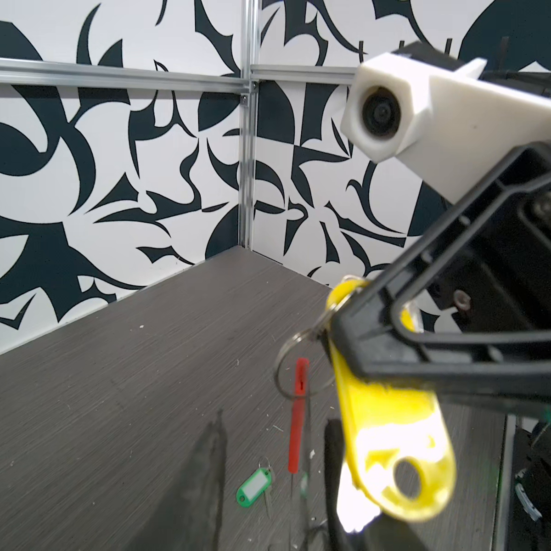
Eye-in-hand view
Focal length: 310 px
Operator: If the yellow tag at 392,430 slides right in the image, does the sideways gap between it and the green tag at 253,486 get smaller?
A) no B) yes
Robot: A
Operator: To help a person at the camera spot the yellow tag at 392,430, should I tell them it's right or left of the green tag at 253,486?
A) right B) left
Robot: A
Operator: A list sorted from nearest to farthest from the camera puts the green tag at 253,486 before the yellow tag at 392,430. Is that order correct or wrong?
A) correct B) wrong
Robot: B
